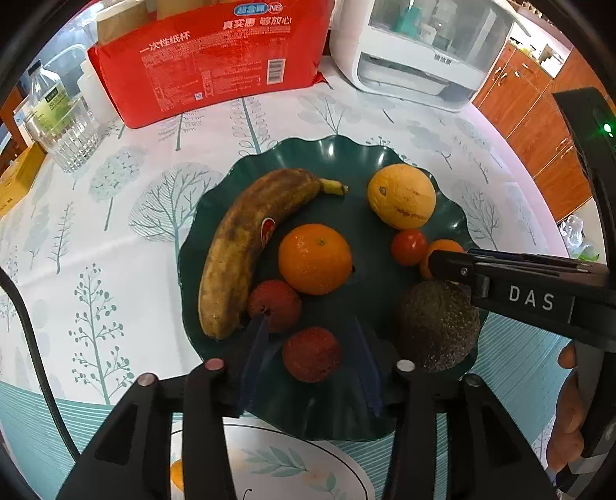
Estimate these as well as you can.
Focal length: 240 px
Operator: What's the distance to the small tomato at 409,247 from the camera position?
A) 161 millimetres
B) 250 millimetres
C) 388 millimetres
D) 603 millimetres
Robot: A
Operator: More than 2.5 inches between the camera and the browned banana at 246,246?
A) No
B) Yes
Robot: B
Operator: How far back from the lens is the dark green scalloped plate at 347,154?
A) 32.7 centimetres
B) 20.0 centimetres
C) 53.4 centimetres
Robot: B
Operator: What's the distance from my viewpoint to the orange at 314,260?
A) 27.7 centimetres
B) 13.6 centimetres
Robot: B
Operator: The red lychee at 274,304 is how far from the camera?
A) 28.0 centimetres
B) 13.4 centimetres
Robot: B
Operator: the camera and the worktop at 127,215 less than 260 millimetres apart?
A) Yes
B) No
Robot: A
